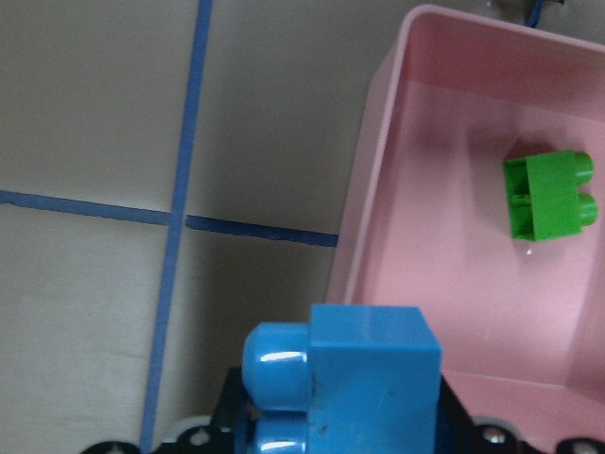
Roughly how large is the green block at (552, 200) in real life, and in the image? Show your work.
Real size ≈ 6.1 cm
Opposite edges: (547, 153), (556, 237)
Apparent size = sqrt((556 - 547)^2 + (237 - 153)^2) = 84 px
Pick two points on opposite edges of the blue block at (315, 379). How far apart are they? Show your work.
Real size ≈ 5.6 cm
Opposite edges: (244, 379), (440, 379)
Apparent size = 440 - 244 = 196 px
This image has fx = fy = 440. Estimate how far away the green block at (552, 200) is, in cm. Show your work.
Depth = focal length * real size / apparent size = 440 * 6.1 / 84 = 32.0 cm
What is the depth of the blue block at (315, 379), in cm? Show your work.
Depth = focal length * real size / apparent size = 440 * 5.6 / 196 = 12.6 cm
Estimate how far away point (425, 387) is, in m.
0.122
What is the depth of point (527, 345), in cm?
36.2
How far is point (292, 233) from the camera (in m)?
0.339
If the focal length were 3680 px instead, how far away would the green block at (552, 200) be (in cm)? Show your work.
Depth = focal length * real size / apparent size = 3680 * 6.1 / 84 = 267.2 cm
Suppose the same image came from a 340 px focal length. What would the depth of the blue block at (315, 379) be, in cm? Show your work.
Depth = focal length * real size / apparent size = 340 * 5.6 / 196 = 9.7 cm
